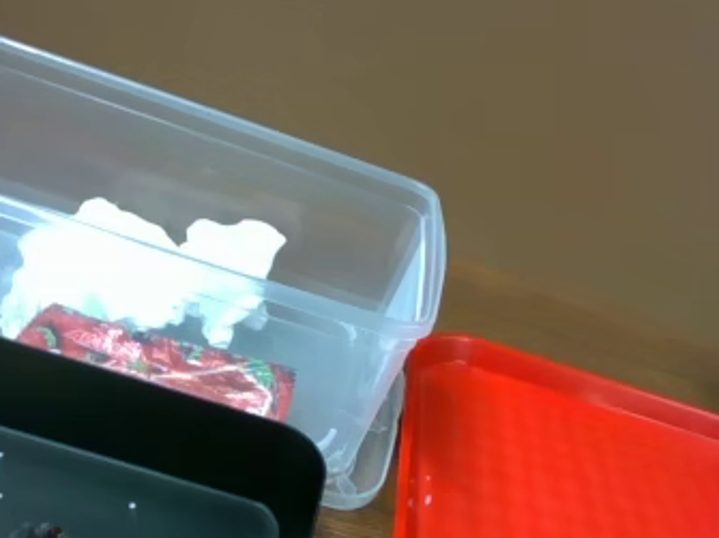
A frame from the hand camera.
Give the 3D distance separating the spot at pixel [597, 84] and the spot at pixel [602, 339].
20.8 cm
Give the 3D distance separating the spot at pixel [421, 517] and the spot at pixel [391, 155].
34.4 cm
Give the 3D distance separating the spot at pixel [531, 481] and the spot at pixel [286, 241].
21.4 cm
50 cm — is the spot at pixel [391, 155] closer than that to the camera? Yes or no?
No
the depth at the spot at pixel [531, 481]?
37.8 cm
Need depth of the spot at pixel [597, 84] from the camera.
55.5 cm
